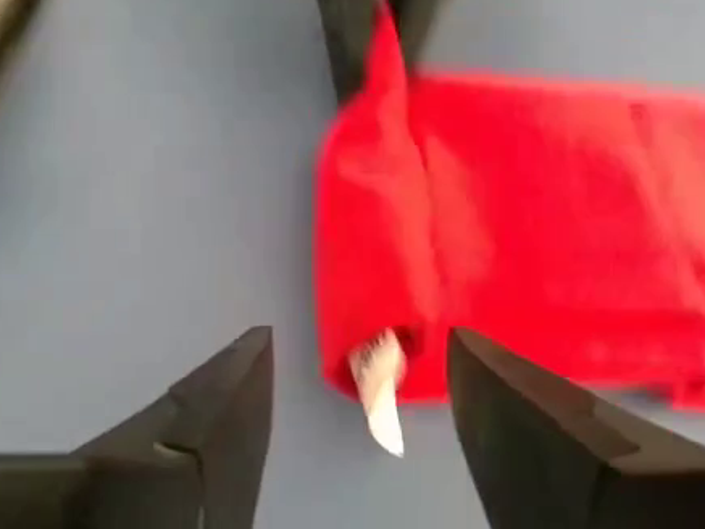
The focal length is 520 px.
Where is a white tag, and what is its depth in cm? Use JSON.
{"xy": [378, 389], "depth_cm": 13.7}
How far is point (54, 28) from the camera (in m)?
0.186
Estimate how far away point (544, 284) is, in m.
0.169
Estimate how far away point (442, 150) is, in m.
0.183
